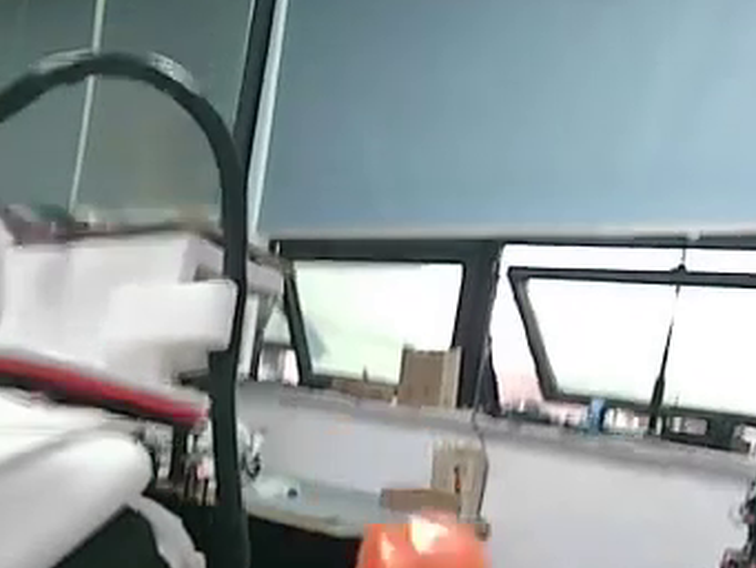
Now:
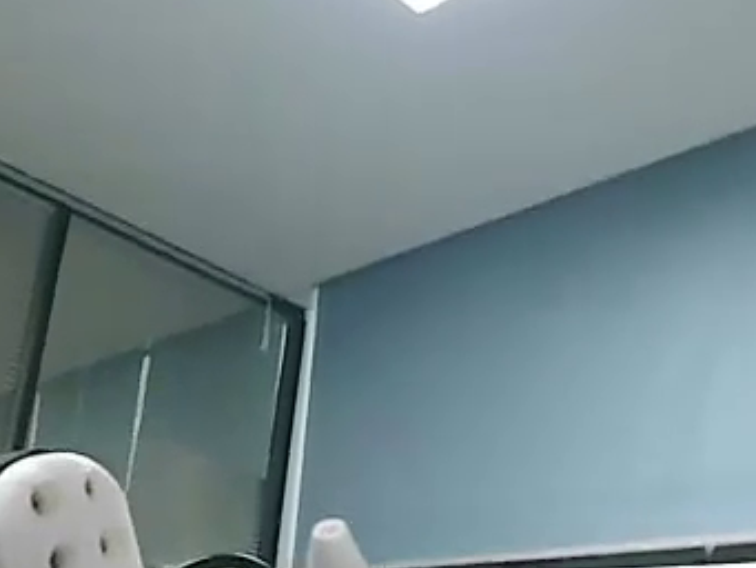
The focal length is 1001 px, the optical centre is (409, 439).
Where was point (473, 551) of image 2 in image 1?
[449, 222]
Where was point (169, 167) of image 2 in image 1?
out of view
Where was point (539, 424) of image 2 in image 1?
[533, 87]
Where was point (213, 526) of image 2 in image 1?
[176, 175]
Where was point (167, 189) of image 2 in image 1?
out of view
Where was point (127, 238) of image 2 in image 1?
out of view
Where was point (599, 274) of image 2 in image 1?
out of view
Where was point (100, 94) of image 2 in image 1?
out of view
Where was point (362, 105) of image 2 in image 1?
out of view
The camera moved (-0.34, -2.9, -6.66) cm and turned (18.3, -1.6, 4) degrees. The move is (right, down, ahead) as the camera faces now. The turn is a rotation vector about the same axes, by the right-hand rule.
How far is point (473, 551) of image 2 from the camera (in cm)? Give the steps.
Match in image 1: (449, 222)
Lens distortion: small
Without the rotation = (449, 222) rotated by (-18.3, 1.6, -4) degrees = (472, 542)
Shift in y = 542 − 551 = -9 px, too small to triangulate
Depth by eye ≈ 286.0 cm
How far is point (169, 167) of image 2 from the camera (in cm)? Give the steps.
Match in image 1: out of view, so can't triangulate
Depth by eye ≈ 299.8 cm
